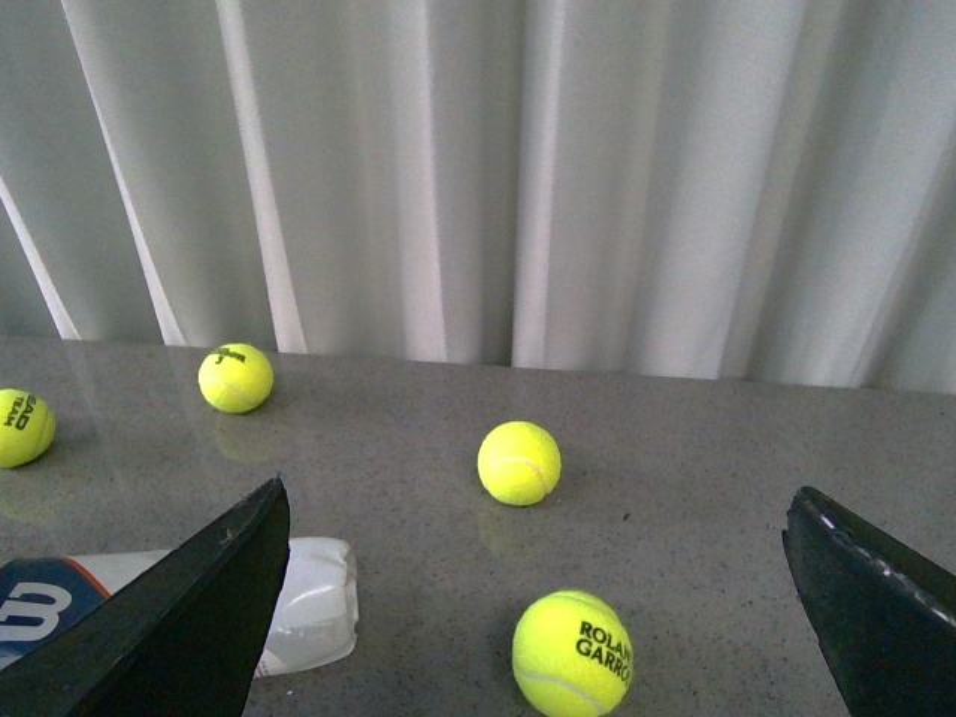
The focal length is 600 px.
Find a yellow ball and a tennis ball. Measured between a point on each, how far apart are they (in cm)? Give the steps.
Yellow ball: pixel (236, 377), depth ≈ 57.2 cm
Tennis ball: pixel (572, 657), depth ≈ 30.4 cm
Gap in the image plane ≈ 31.4 cm
Depth gap = 57.2 - 30.4 = 26.8 cm
Total distance = √(gap in the image plane² + depth gap²) = √(31.4² + 26.8²) = 41.3 cm
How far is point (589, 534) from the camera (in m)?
0.465
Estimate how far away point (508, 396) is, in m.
0.639
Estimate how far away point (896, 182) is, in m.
0.538
